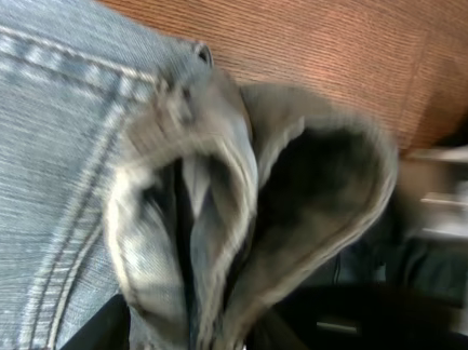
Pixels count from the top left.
Q1. Is the denim at (0, 80) still farther away than 2.1 in along the line the tool tip is pointing? Return a boolean.
A1. true

Q2. Estimate the sideways and vertical offset of the denim at (0, 80) from the gripper's line of sight. Tell me briefly.
A2. 3.4 in to the left and 1.8 in up.

